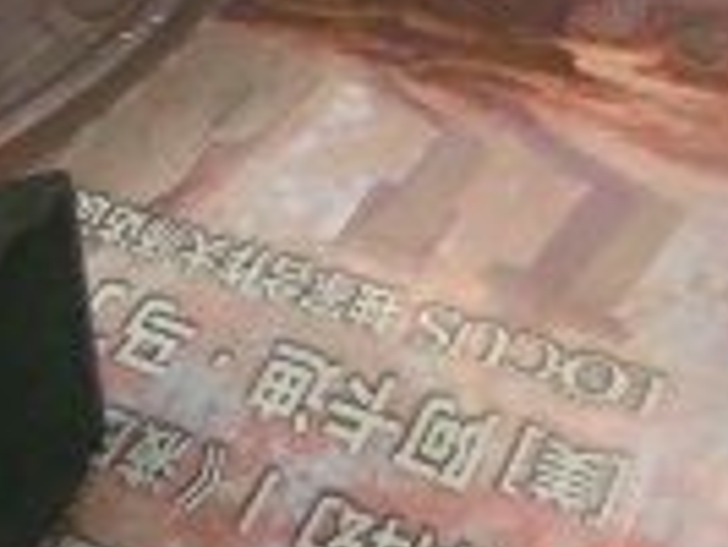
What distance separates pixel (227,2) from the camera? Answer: 12.6 cm
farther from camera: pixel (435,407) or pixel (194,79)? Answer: pixel (194,79)
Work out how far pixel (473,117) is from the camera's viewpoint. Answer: 10.8 cm
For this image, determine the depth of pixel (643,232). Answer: 9.6 cm
